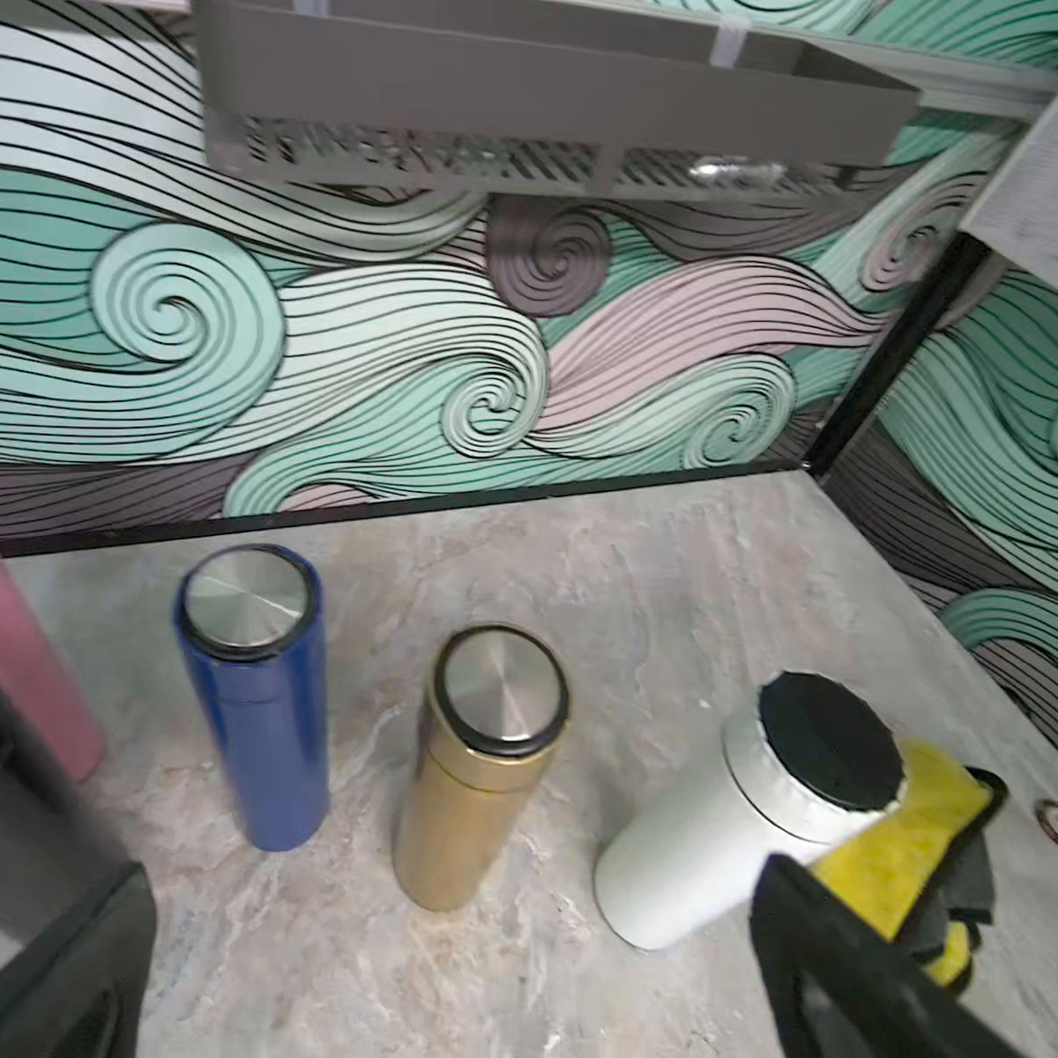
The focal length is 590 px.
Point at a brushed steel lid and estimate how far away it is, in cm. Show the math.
Position in the image: (244, 597)
Edge pixels: (236, 549), (255, 649)
Apparent span = sqrt((255 - 236)^2 + (649 - 549)^2) = 102 px
True span: about 4.7 cm
Depth = focal length * true span / apparent span = 590 * 4.7 / 102 = 27.2 cm
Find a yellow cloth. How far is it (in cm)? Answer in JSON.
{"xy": [879, 872], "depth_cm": 40.5}
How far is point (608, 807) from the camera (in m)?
0.453
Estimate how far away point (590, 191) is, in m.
0.318
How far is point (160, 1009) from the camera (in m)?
0.342
